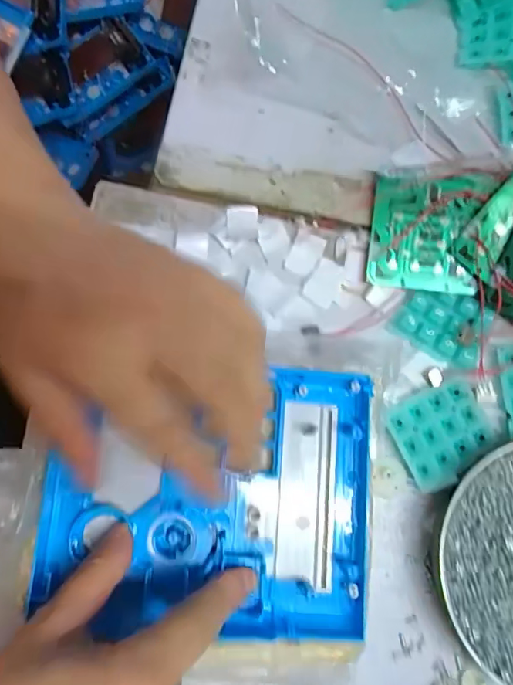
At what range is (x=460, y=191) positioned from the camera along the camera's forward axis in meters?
0.301

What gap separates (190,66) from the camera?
0.323 meters

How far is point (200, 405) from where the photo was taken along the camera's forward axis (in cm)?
19.6

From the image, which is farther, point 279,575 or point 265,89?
point 265,89

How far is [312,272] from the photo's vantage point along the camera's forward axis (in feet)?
1.024

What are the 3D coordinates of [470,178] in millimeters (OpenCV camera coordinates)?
(134, -103, 301)

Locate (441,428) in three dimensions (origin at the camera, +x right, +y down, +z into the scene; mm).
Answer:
(111, 52, 292)

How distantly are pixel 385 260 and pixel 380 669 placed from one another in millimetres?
236

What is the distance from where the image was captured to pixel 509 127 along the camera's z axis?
32.9cm

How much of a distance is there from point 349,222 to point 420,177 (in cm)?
5.0

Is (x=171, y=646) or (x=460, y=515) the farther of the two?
(x=460, y=515)

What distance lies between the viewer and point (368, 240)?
310 mm

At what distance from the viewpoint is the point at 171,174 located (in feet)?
1.005

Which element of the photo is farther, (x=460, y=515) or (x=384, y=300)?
(x=384, y=300)

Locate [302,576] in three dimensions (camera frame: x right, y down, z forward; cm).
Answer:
(2.4, 12.0, 25.0)

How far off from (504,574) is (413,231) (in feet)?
0.668

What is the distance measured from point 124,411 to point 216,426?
0.038 m

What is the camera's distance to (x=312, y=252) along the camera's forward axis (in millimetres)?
313

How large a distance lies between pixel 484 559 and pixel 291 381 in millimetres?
146

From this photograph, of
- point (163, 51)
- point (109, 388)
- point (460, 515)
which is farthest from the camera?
point (163, 51)

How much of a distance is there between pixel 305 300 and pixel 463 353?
0.340 feet

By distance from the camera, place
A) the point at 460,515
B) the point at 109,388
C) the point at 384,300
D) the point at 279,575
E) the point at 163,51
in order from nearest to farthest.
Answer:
1. the point at 109,388
2. the point at 279,575
3. the point at 460,515
4. the point at 384,300
5. the point at 163,51

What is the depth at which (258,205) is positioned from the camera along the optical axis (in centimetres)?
31.3
